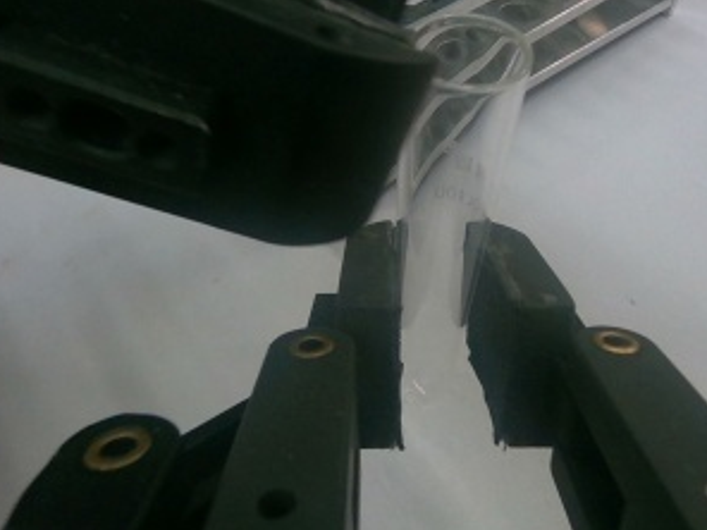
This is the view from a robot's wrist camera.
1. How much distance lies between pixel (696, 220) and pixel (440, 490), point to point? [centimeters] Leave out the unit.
15
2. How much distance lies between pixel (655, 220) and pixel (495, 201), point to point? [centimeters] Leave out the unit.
7
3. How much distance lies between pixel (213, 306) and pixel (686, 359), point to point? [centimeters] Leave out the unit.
17
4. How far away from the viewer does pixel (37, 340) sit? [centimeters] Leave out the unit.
21
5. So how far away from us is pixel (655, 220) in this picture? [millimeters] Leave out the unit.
206
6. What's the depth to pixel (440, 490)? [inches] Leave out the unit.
6
